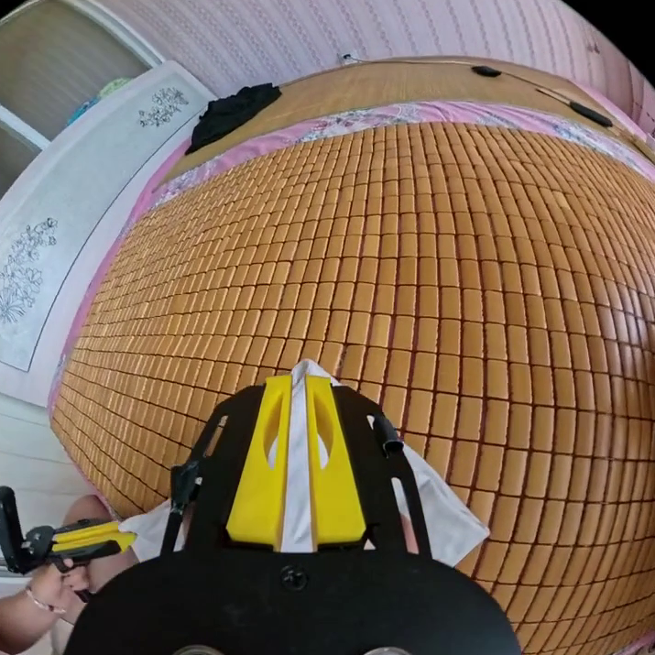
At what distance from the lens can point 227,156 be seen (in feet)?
2.307

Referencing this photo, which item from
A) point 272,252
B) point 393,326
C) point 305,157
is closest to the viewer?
point 393,326

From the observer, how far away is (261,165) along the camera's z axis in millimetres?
555

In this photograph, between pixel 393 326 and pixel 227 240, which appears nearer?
pixel 393 326

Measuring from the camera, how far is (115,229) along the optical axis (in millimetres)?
803

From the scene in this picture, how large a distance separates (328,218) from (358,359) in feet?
0.753

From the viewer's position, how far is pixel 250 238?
1.347 feet

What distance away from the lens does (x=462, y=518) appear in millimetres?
154

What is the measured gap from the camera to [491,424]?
7.52 inches

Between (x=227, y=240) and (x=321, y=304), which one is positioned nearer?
(x=321, y=304)

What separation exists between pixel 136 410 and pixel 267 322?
0.883 ft

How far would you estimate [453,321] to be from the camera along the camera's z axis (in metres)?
0.249

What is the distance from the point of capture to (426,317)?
0.855 ft

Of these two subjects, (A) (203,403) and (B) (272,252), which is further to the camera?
(B) (272,252)

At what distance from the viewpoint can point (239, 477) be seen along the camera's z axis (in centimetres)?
6.1

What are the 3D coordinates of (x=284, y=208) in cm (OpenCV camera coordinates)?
(-6.9, -21.0, 42.7)

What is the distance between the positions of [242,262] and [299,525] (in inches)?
14.39

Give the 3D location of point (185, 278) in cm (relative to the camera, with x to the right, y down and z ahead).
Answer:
(-26.0, -10.1, 43.3)

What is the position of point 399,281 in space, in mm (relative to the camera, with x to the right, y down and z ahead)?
(82, -53, 289)

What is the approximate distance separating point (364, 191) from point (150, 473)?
1.722ft

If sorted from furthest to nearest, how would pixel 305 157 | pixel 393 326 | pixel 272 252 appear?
pixel 305 157
pixel 272 252
pixel 393 326

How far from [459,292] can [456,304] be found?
0.016m

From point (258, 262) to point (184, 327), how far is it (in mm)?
156
